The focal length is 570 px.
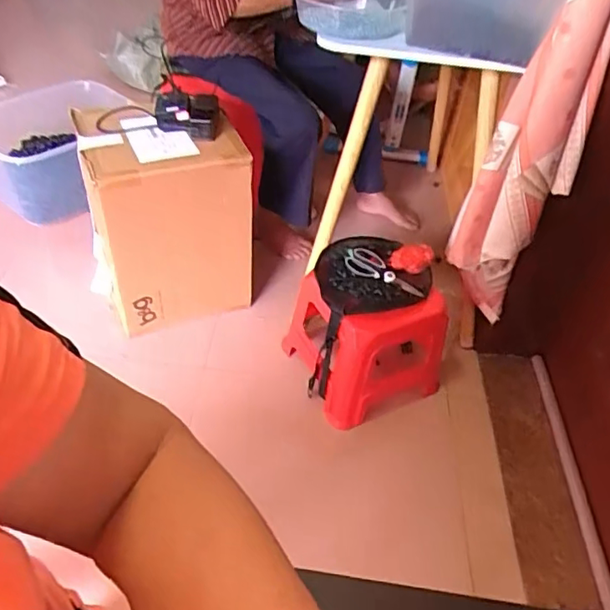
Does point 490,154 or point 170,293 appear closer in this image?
point 490,154

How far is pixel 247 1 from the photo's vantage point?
1.300 meters

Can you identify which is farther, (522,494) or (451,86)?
(451,86)

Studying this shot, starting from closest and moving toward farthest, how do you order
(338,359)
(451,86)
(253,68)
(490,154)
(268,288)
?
(490,154) < (338,359) < (253,68) < (268,288) < (451,86)

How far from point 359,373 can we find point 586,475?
1.659 feet

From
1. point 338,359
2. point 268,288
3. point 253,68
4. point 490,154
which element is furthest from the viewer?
point 268,288

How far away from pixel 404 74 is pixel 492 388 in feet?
3.215

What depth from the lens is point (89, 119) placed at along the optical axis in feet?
4.438

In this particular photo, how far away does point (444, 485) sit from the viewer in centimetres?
134.9

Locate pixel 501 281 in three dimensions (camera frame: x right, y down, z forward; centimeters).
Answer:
(44.4, -5.4, 127.5)

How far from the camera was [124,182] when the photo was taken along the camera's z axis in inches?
48.57

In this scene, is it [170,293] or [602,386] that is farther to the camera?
[170,293]

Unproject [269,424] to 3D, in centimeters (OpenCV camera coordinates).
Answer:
(-9.3, 31.2, 147.4)

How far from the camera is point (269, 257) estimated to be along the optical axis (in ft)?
5.731

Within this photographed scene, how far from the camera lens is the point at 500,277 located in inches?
49.93

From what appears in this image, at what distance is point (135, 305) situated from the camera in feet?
4.681

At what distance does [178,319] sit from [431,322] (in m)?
0.691

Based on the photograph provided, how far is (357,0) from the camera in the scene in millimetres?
1233

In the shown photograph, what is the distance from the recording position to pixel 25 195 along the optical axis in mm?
1762

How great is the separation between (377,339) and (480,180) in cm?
38.6

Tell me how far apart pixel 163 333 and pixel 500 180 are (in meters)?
0.918

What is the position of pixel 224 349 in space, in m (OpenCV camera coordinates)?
(-0.218, 0.121, 1.531)

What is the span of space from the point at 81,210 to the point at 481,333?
48.87 inches
